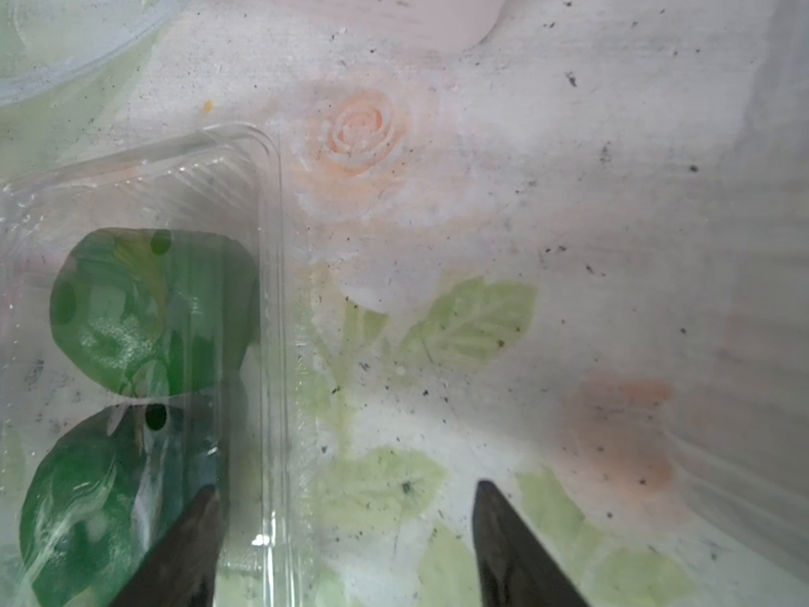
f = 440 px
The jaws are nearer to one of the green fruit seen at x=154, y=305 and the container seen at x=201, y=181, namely the green fruit.
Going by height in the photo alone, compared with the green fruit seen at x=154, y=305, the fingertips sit lower.
